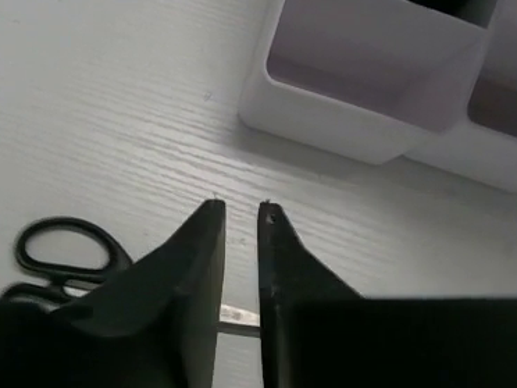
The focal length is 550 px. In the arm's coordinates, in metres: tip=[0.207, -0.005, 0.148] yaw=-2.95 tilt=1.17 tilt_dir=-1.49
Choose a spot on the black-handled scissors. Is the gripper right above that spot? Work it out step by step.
Black-handled scissors: pixel (63, 276)
Spot straight below the gripper: (187, 256)
Offset right in the image ≈ -0.060 m
Offset up in the image ≈ -0.011 m
Image right, in the arm's axes = (cos(yaw), sin(yaw)) = (cos(-2.95), sin(-2.95)) = (-0.982, -0.190)
Image up, in the arm's axes = (-sin(yaw), cos(yaw)) = (0.190, -0.982)
Move = offset right * image right + offset up * image up = -0.060 * (-0.982, -0.190) + (-0.011) * (0.190, -0.982) = (0.057, 0.022) m
Goal = tip + move = (0.207, -0.005) + (0.057, 0.022) = (0.264, 0.017) m
Distance to move = sqrt(0.057^2 + 0.022^2) = 0.061 m
Lined up (within 0.02 m)? 0.061 >= 0.02, so no
